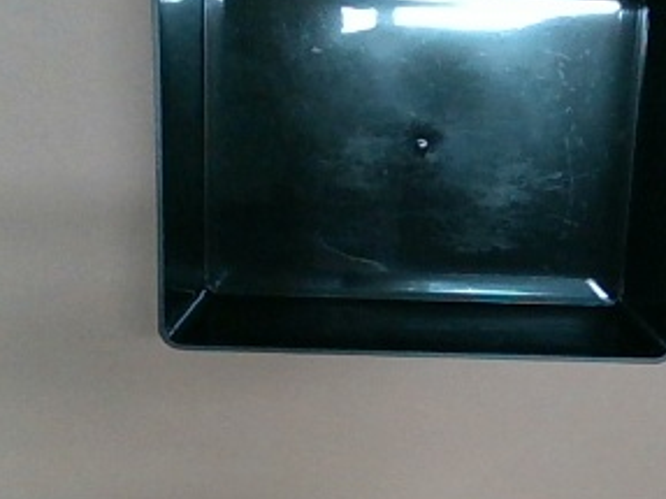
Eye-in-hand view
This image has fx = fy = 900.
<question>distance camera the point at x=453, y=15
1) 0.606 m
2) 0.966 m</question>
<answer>1)</answer>
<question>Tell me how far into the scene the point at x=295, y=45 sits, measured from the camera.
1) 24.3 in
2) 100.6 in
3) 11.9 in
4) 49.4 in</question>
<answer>1)</answer>
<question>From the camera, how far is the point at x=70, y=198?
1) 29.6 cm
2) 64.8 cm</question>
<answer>2)</answer>
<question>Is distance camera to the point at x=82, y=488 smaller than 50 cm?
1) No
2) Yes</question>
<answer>1)</answer>
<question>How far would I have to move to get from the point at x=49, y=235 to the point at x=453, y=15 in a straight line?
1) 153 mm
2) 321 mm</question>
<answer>2)</answer>
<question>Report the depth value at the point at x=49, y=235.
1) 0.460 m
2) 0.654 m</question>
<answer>2)</answer>
